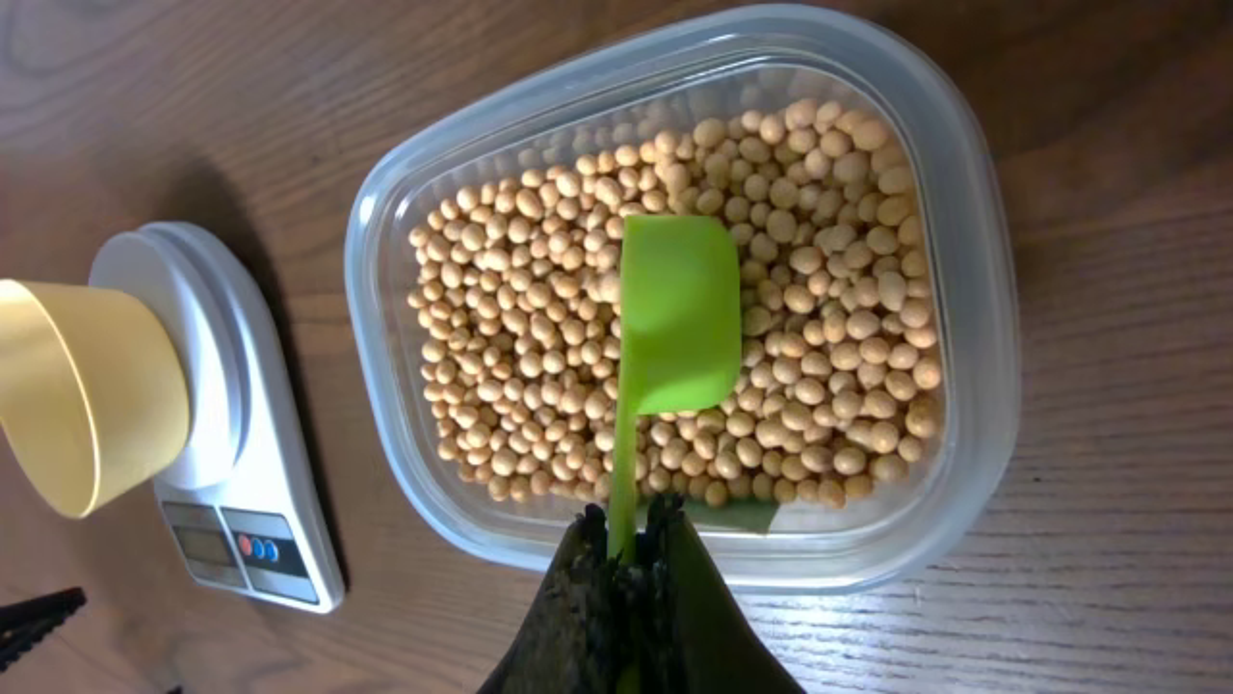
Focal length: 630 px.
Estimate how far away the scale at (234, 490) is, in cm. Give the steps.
Actual size ≈ 22.0 cm
Edges: (156, 222), (274, 603)
Size in the image = sqrt((274 - 156)^2 + (603 - 222)^2) = 399 px
Depth = focal length * actual size / size in the image = 630 * 22.0 / 399 = 34.7 cm
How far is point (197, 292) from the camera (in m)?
0.299
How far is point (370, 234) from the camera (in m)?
0.174
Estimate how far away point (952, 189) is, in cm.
10.2
